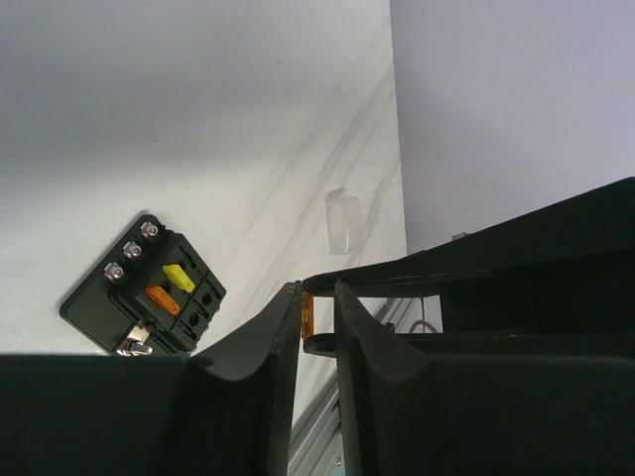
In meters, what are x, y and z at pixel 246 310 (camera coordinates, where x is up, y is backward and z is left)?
(-0.056, -0.305, 0.056)

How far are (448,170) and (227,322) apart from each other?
483 millimetres

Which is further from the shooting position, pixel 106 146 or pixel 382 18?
pixel 382 18

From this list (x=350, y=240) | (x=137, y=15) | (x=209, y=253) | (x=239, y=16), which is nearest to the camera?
(x=137, y=15)

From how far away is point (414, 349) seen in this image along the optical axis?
0.084 meters

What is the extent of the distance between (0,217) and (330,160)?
316 millimetres

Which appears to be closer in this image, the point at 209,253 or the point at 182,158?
the point at 182,158

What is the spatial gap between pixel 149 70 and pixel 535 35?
53.7cm

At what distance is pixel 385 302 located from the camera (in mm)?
629

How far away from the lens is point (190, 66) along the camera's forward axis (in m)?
0.249

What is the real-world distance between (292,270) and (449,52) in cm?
44.5

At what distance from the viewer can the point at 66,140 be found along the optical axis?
7.19 inches

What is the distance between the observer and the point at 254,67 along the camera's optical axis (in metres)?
0.306

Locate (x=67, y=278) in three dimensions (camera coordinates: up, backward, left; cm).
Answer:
(-1.8, -18.4, 12.0)

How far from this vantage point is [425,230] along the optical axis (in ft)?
2.255

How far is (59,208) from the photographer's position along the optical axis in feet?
0.591

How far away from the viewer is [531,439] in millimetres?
29
